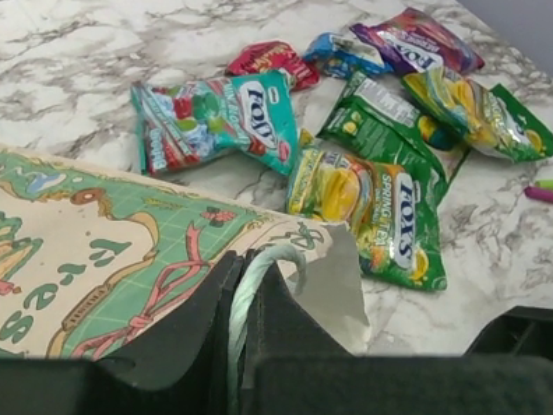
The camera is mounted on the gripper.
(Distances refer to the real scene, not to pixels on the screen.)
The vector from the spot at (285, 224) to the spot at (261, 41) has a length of 48 cm.
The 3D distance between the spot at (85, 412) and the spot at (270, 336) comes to 6 cm.
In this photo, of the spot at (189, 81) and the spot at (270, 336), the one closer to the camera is the spot at (270, 336).
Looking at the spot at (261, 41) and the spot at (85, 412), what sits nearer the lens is the spot at (85, 412).
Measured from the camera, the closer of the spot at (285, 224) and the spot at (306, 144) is the spot at (285, 224).
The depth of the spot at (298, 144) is 52 cm.
